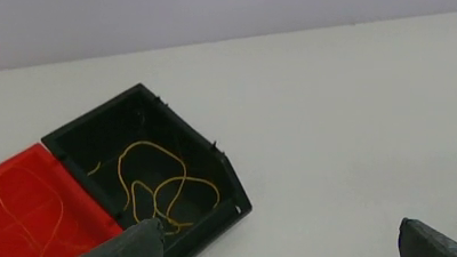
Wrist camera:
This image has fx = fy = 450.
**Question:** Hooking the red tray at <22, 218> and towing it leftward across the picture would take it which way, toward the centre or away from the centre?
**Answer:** Away from the centre

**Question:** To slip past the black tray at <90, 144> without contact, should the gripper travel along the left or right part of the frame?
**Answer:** Right

